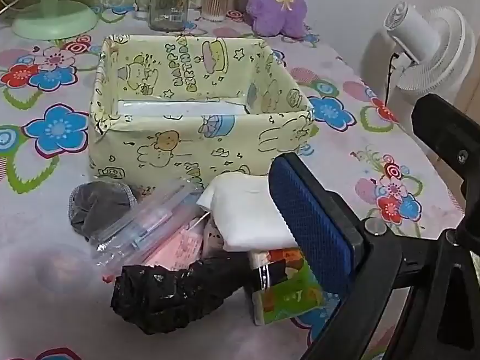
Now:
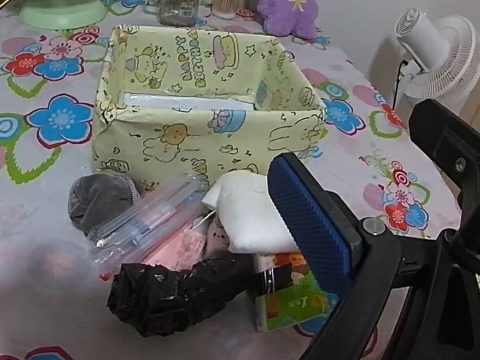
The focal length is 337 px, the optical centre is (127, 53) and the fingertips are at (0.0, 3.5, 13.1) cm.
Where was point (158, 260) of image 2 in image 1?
[157, 261]
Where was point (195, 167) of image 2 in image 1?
[188, 171]
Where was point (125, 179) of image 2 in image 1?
[122, 185]
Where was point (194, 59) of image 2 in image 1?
[184, 65]
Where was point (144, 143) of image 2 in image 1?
[138, 150]
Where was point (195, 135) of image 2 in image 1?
[187, 140]
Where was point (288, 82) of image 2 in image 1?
[276, 85]
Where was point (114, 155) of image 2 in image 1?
[110, 162]
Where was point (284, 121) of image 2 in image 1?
[273, 123]
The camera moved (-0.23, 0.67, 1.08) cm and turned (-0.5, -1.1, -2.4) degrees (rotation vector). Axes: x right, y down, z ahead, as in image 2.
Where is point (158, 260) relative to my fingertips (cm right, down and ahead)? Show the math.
Match in image 1: (157, 261)
Lens distortion: too large to triangulate
Estimated depth ≈ 21.7 cm
Right of the camera ≈ 2.3 cm
Down from the camera ≈ 15.5 cm
Offset = (right, down, depth) − fingertips = (2.3, 15.5, 21.7) − (0.0, 3.5, 13.1) = (2.3, 12.0, 8.6) cm
If I closed now, would that point be between the fingertips? no
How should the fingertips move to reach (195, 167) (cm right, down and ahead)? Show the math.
Match in image 1: (188, 171)
Lens distortion: small
With the camera's turn undone = (188, 171) rotated by (0.5, 1.1, 2.4) degrees = (190, 171)
Disparity in x = 190 − 195 = -5 px, too small to triangulate
Estimated depth ≈ 27.2 cm
Right of the camera ≈ 5.8 cm
Down from the camera ≈ 9.7 cm
Offset = (right, down, depth) − fingertips = (5.8, 9.7, 27.2) − (0.0, 3.5, 13.1) = (5.8, 6.2, 14.1) cm
If I closed now, would that point be between the fingertips? no
